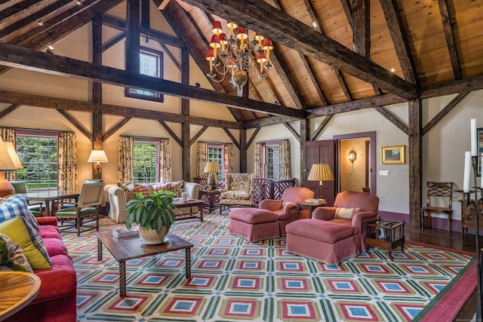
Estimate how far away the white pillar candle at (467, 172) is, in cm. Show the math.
Endpoints: (468, 151), (466, 193)
Physical size ≈ 28.6 cm
Size in the image = √((468 − 466)² + (193 − 151)²) = 42 px
Focal length ≈ 270 px
Depth = focal length × physical size ÷ size in the image = 270 × 28.6 ÷ 42 = 183.9 cm
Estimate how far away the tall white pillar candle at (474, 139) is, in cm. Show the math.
Endpoints: (473, 118), (474, 156)
Physical size ≈ 23.9 cm
Size in the image = √((474 − 473)² + (156 − 118)²) = 38 px
Depth = focal length × physical size ÷ size in the image = 270 × 23.9 ÷ 38 = 169.8 cm
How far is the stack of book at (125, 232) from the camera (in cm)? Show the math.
Endpoints: (112, 232), (138, 231)
Physical size ≈ 34.3 cm
Size in the image = √((138 − 112)² + (232 − 231)²) = 26 px
Depth = focal length × physical size ÷ size in the image = 270 × 34.3 ÷ 26 = 356.2 cm
